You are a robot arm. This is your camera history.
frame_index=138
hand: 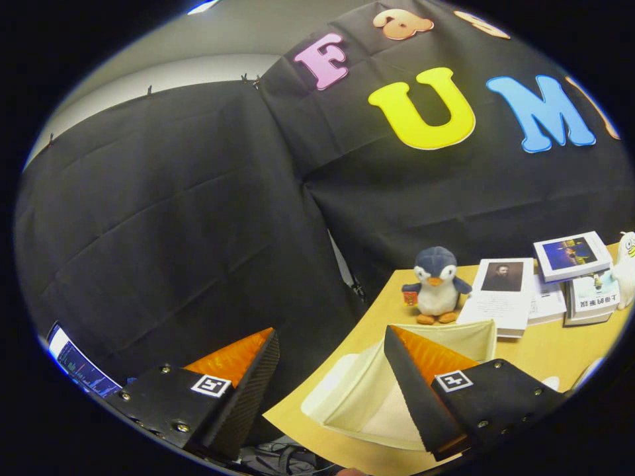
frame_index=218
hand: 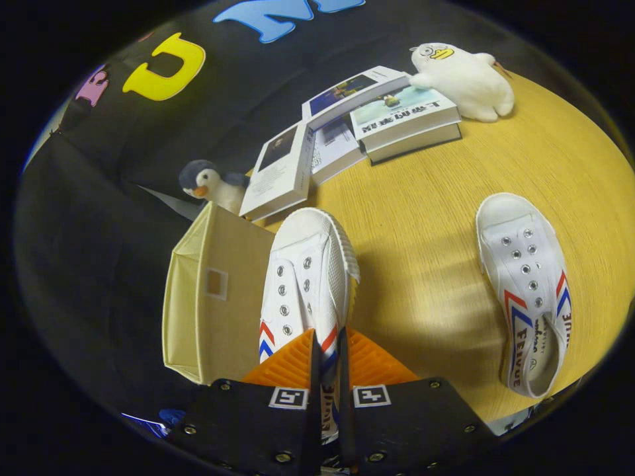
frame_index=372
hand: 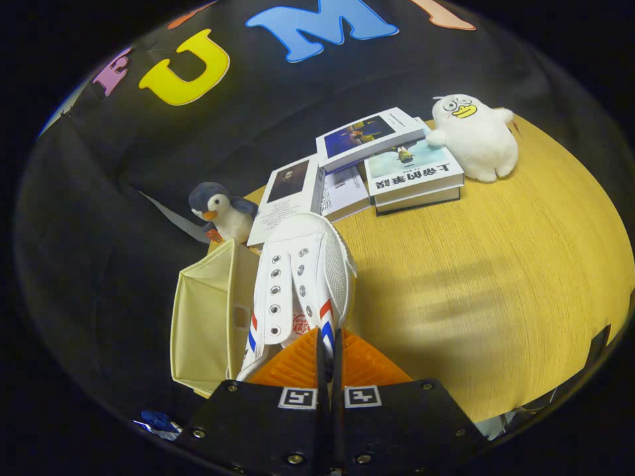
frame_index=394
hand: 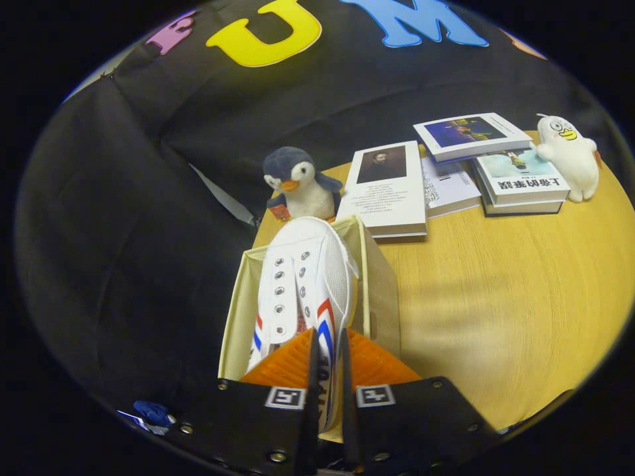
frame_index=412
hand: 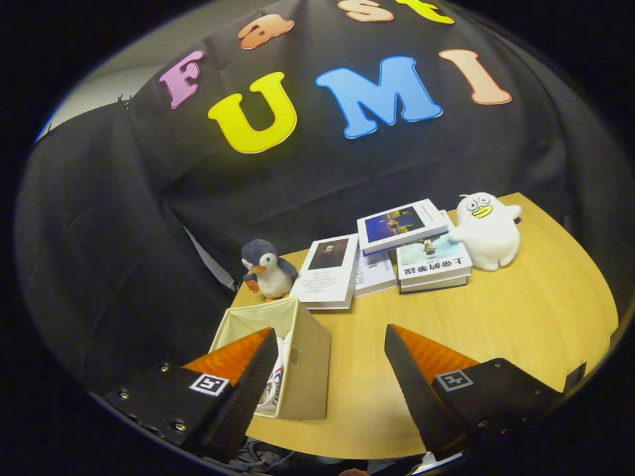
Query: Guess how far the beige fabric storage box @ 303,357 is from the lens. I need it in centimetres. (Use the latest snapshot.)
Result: 32.1 centimeters
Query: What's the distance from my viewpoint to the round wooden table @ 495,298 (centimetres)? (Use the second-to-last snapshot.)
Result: 23.1 centimeters
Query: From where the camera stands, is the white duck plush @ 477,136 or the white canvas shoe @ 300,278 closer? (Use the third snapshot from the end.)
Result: the white canvas shoe
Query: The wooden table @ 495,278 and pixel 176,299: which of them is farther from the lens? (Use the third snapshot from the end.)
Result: pixel 176,299
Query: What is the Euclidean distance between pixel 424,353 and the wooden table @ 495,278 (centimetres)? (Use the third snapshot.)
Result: 16.5 centimeters
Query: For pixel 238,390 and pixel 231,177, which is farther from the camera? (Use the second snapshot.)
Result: pixel 231,177
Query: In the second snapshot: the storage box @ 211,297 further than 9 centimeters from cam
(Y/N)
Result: Y
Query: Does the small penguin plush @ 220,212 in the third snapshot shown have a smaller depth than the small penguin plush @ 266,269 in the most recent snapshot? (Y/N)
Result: Y
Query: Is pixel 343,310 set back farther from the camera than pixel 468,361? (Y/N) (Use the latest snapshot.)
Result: Y
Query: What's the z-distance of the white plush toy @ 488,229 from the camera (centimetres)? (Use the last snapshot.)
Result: 37.0 centimeters
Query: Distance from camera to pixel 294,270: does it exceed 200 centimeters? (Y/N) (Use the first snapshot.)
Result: N
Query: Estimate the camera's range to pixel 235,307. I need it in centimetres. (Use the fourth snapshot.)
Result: 27.7 centimeters
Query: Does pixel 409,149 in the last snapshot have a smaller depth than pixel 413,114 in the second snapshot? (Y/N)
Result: N
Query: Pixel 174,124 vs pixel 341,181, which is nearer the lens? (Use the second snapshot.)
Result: pixel 341,181
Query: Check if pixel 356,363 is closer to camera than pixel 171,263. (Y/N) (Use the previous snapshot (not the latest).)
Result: Y
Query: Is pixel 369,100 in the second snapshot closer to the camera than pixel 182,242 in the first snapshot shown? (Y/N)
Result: Y
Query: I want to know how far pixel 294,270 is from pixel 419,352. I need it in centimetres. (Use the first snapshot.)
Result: 84.3 centimeters
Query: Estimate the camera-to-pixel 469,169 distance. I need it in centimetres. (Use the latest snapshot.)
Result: 63.9 centimeters
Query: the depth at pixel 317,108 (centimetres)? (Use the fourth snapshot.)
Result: 57.5 centimeters
